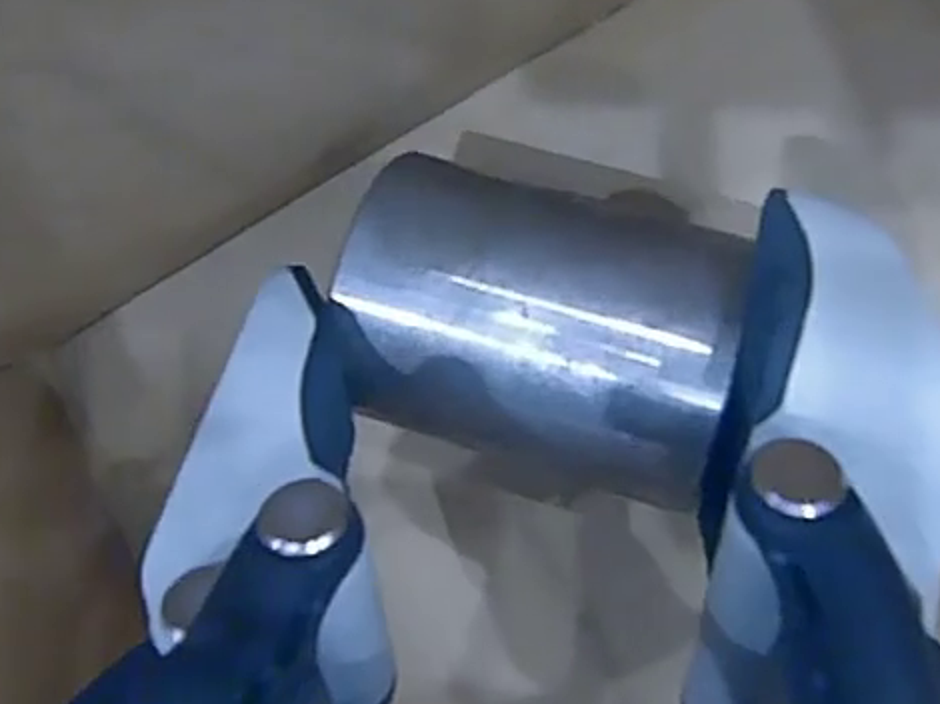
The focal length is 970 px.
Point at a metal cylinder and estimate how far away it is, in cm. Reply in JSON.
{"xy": [543, 329], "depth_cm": 11.3}
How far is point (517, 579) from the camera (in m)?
0.167
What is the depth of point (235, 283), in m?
0.177
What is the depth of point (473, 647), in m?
0.169
